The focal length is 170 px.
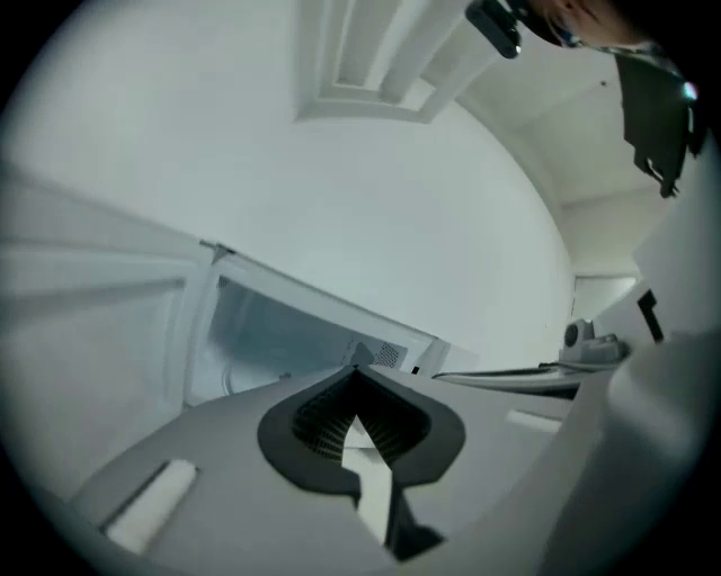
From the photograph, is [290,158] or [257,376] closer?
[257,376]

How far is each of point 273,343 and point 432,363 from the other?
15.43 inches

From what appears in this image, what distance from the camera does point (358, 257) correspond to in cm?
57.1

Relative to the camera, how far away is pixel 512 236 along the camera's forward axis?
2.699ft

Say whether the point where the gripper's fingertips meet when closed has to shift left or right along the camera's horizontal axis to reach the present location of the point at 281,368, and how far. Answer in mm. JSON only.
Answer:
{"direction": "left", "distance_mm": 188}

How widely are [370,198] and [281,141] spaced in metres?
0.412

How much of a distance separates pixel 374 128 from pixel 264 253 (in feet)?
2.294

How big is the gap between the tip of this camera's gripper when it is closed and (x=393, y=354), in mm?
164

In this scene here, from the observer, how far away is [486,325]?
754 mm

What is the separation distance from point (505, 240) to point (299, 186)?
3.601 feet

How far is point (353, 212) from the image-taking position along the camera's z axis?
1.852 feet

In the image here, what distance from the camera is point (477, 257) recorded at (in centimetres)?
72.1

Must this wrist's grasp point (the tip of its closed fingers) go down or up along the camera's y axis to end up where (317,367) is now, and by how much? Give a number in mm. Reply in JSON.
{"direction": "down", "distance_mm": 174}

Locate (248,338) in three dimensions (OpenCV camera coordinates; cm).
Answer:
(-29.1, 14.1, 39.1)

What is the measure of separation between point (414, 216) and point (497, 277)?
0.596 meters

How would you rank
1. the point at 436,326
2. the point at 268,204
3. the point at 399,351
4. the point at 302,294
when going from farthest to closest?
the point at 436,326
the point at 268,204
the point at 399,351
the point at 302,294

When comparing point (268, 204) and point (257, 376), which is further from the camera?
point (268, 204)

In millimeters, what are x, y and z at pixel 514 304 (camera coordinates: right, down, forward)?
(959, 121, 833)

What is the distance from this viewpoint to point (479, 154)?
76.8cm

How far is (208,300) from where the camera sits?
0.162m

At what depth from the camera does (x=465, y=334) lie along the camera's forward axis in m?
0.710

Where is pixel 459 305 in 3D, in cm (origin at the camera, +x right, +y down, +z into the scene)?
(44.4, 9.2, 69.0)

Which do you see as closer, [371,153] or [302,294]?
[302,294]

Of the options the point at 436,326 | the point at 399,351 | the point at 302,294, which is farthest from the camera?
the point at 436,326

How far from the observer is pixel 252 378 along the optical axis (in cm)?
27.2

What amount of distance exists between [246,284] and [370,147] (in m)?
0.712

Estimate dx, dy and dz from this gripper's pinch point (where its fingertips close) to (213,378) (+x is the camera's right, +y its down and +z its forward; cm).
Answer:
(-24.3, 9.9, 9.4)
